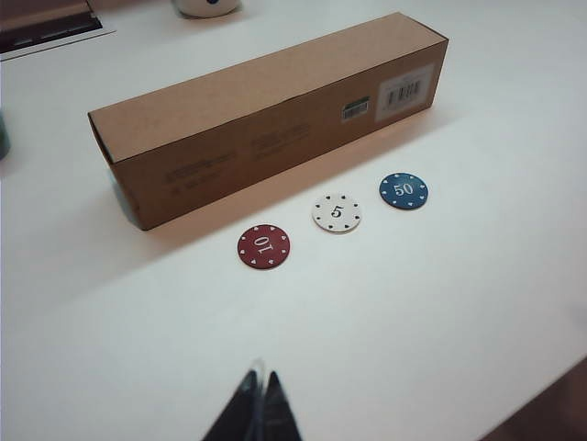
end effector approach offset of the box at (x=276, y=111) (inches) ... 9.5
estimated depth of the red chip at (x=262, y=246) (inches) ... 11.8
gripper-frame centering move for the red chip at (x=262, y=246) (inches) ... 0.8 left, then 3.2 down
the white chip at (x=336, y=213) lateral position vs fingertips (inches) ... 1.3 right
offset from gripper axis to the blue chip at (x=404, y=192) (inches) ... 3.5 right, then 2.4 down
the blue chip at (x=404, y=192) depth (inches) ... 13.1
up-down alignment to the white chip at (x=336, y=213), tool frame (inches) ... 2.7 down
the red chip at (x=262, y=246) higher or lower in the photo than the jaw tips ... higher
